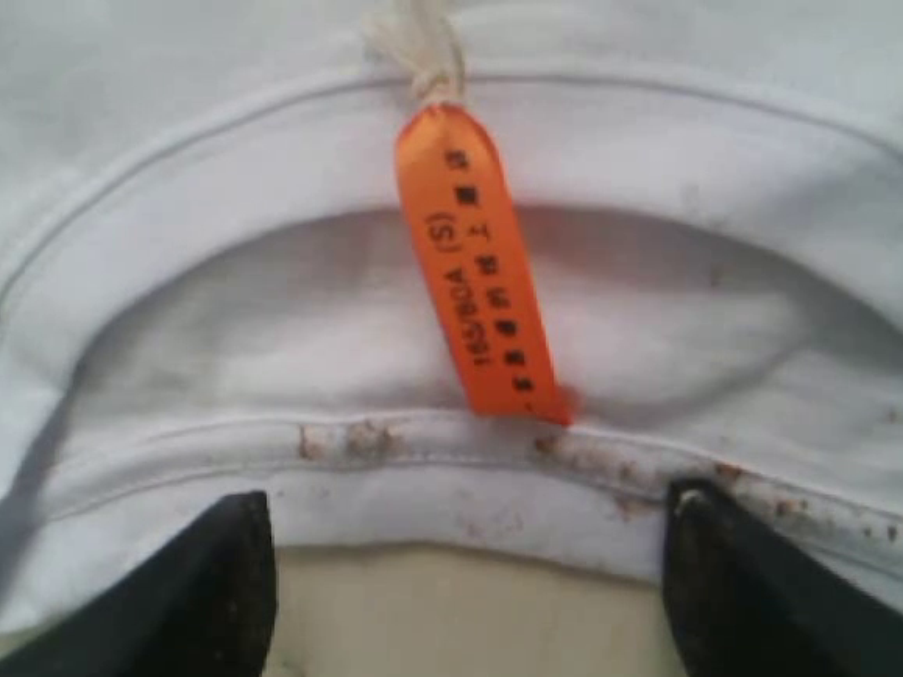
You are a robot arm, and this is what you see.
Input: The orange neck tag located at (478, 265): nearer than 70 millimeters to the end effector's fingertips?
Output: Yes
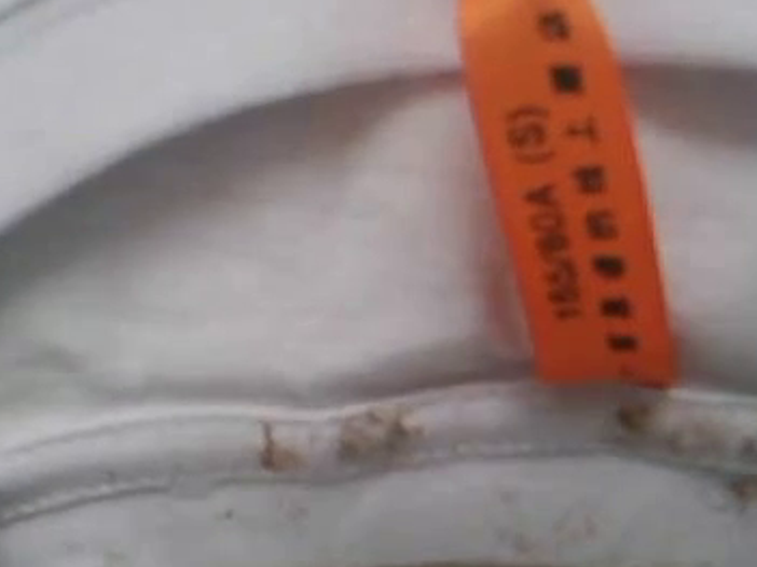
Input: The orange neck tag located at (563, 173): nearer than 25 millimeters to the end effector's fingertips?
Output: No
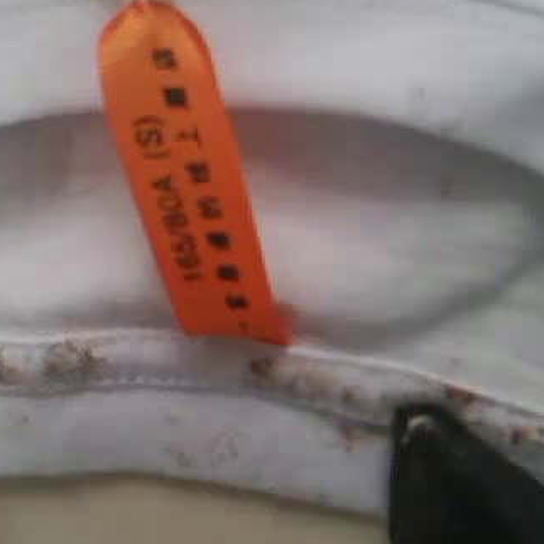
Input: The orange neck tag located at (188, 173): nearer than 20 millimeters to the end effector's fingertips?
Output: No
